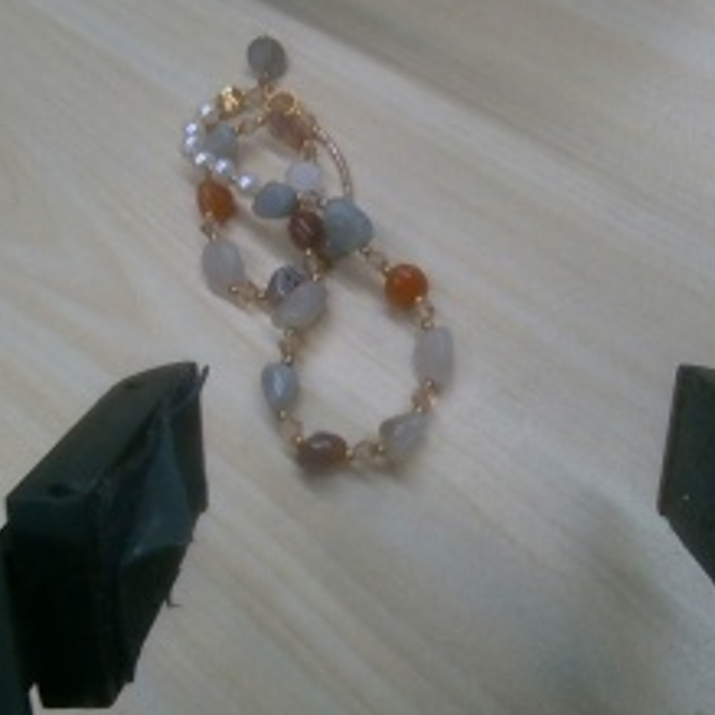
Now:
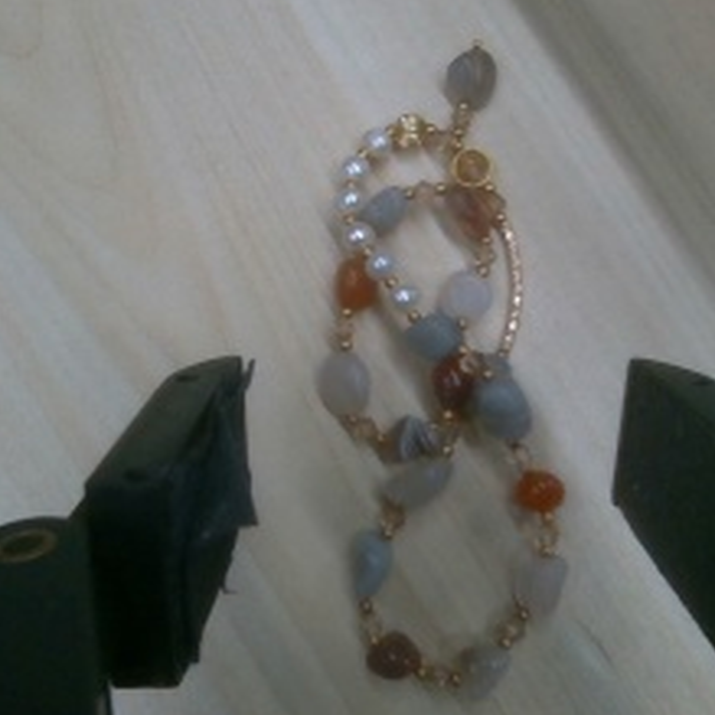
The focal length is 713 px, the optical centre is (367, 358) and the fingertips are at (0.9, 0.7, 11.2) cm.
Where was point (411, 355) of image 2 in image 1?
[270, 230]
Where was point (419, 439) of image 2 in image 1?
[290, 276]
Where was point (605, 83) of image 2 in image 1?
[367, 33]
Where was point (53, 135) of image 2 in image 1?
out of view
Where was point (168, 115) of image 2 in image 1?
[48, 150]
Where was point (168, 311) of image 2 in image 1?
[75, 273]
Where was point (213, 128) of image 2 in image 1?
[83, 146]
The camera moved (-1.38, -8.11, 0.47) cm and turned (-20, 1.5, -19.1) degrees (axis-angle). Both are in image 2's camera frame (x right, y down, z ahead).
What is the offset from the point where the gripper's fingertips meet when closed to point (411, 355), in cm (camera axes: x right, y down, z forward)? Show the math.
In image 1: (270, 230)
Lens distortion: small
Without the rotation = (270, 230) rotated by (20, -1.5, 19.1) degrees = (336, -87)
Disparity in y = -87 - 355 = -442 px
Pixels from centre = -87 - 358 = -445 px
Depth = (focal length * move down - pixels from centre * move ahead) / disparity = (713 * (-8.11) - (-445) * 0.47) / (-442) = (-5782.43 - (-209.15)) / (-442) = -5573.28 / (-442) = 12.6 cm
Right of the camera = (x - centre x) * depth / focal length = (411 - 367) * 12.6 / 713 = 0.8 cm
Down from the camera = (y - centre y) * depth / focal length = (355 - 358) * 12.6 / 713 = -0.1 cm
Offset = (right, down, depth) - fingertips = (0.8, -0.1, 12.6) - (0.9, 0.7, 11.2) = (-0.1, -0.8, 1.4) cm
Between the fingers? no
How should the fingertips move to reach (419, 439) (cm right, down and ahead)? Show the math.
In image 1: (290, 276)
Lens distortion: small
Without the rotation = (290, 276) rotated by (20, -1.5, 19.1) degrees = (341, -22)
Disparity in y = -22 - 439 = -461 px
Pixels from centre = -22 - 358 = -380 px
Depth = (focal length * move down - pixels from centre * move ahead) / disparity = (713 * (-8.11) - (-380) * 0.47) / (-461) = (-5782.43 - (-178.6)) / (-461) = -5603.83 / (-461) = 12.2 cm
Right of the camera = (x - centre x) * depth / focal length = (419 - 367) * 12.2 / 713 = 0.9 cm
Down from the camera = (y - centre y) * depth / focal length = (439 - 358) * 12.2 / 713 = 1.4 cm
Offset = (right, down, depth) - fingertips = (0.9, 1.4, 12.2) - (0.9, 0.7, 11.2) = (0.0, 0.7, 1.0) cm
Between the fingers? maybe
